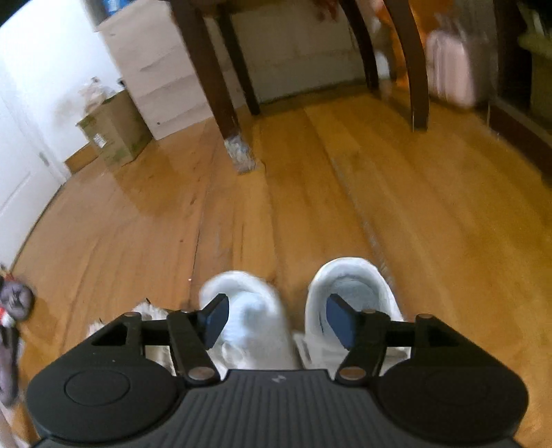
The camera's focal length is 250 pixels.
How far away does pixel (120, 246) sit from the point where this was shot, in centimetres?
49.3 cm.

Work out how far pixel (318, 254) is from the camera's viewpoint. Report lengths in centimetres.
34.8 cm.

I'm trying to figure out if pixel (65, 305) or pixel (376, 239) is closer to the camera. Which?
Pixel (376, 239).

which one is more distant pixel (357, 179) or pixel (98, 145)
Pixel (98, 145).

Find the depth of pixel (402, 169). Report lengths in centimetres.
41.6 cm.

what is distance between pixel (120, 246) and pixel (376, 239)
Report lengths in centimetres.
50.9 cm.

How far do you reckon pixel (402, 169) is from pixel (318, 254), in centimetres?
23.5 cm.

